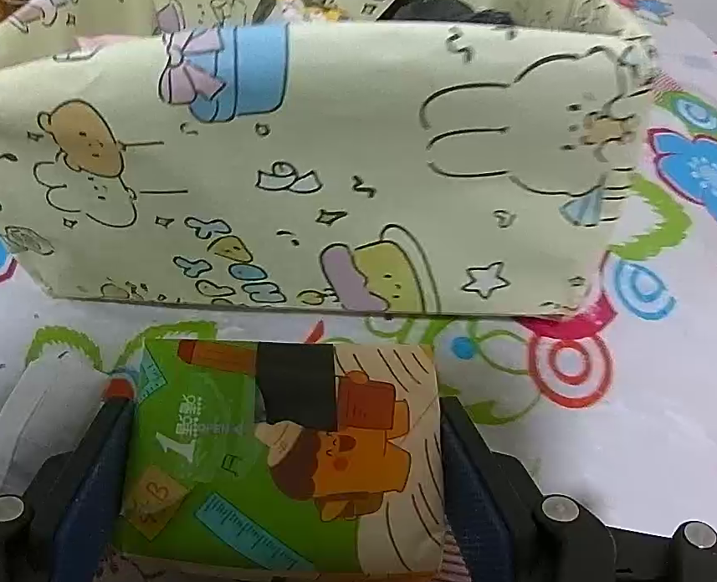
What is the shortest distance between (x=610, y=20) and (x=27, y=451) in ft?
0.592

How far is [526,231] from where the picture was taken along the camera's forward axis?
130mm

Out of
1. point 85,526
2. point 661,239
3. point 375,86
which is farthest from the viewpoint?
point 661,239

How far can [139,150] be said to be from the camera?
10.9 centimetres

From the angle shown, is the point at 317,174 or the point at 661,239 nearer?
the point at 317,174

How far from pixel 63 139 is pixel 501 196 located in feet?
0.356

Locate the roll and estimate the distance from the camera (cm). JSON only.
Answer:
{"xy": [18, 438], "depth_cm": 10.5}

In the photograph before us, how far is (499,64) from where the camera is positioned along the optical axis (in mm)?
93

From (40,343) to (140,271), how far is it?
0.193 ft

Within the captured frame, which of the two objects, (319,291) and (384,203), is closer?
(384,203)

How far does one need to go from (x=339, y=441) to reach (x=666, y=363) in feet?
0.401

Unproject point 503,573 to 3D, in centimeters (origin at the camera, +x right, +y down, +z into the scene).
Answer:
(2.5, 4.5, 7.2)

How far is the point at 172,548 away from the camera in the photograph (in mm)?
90

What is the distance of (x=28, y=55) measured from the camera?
141mm

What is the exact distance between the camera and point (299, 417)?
0.106 meters

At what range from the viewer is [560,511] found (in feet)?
0.257

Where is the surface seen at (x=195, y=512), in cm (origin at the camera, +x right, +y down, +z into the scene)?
(-3.2, 4.5, 9.3)

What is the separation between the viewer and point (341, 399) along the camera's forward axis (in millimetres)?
109
